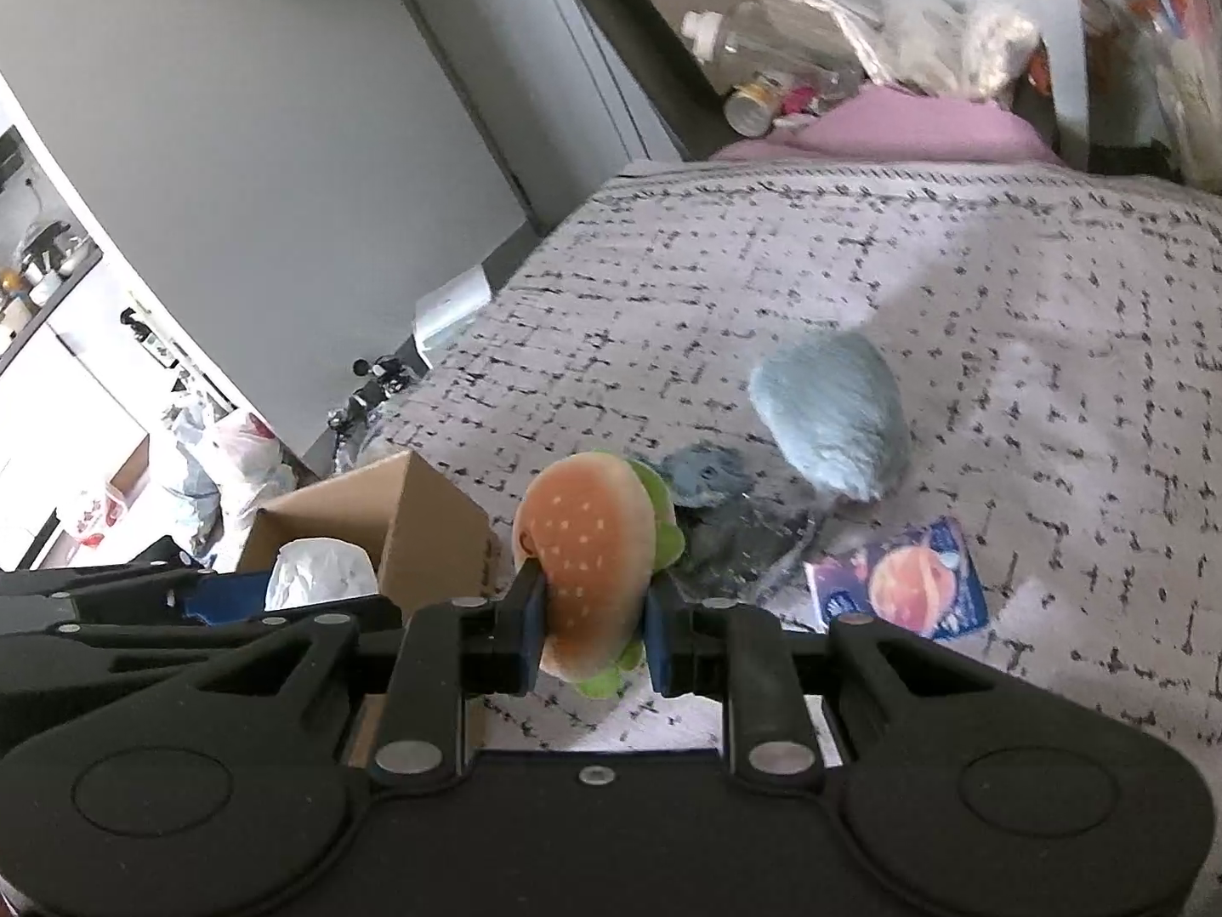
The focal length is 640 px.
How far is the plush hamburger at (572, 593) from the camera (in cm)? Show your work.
True span ≈ 4.9 cm
Opposite edges: (541, 670), (629, 460)
Span in the image = sqrt((629 - 541)^2 + (670 - 460)^2) = 228 px
Distance from the camera = focal length * true span / span in the image = 640 * 4.9 / 228 = 13.8 cm
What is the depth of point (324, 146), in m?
1.280
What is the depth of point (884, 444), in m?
0.276
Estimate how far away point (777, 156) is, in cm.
60.7
